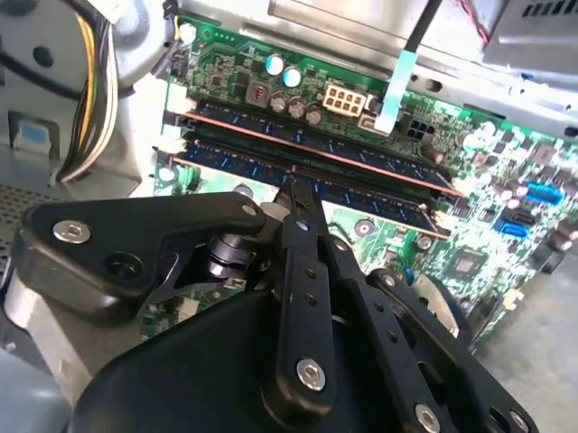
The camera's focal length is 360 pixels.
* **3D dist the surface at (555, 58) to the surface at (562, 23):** 0.5 in
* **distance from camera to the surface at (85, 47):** 7.0 in
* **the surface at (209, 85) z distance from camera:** 7.0 in
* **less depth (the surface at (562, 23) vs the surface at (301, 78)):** the surface at (562, 23)
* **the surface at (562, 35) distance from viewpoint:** 5.2 in
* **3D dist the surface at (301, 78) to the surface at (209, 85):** 1.8 in
